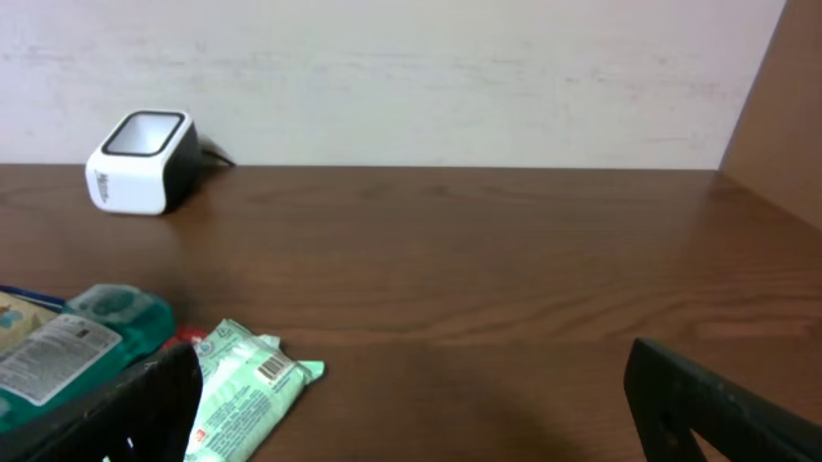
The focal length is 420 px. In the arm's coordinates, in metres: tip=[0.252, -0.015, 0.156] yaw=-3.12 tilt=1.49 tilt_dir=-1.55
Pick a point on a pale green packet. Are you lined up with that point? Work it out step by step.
Pale green packet: pixel (244, 384)
Going straight down, the gripper lands: below the picture
Offset right in the picture ≈ -0.098 m
Offset up in the picture ≈ 0.105 m
Picture right, in the arm's axes = (cos(yaw), sin(yaw)) = (cos(-3.12), sin(-3.12)) = (-1.000, -0.022)
Picture up, in the arm's axes = (-sin(yaw), cos(yaw)) = (0.022, -1.000)
Move = offset right · picture right + offset up · picture up = -0.098 · (-1.000, -0.022) + 0.105 · (0.022, -1.000) = (0.100, -0.103) m
Target = tip + move = (0.252, -0.015) + (0.100, -0.103) = (0.352, -0.118) m
Length of the move = √(0.100² + (-0.103)²) = 0.144 m
Lined up (within 0.02 m)? 0.144 ≥ 0.02, so no
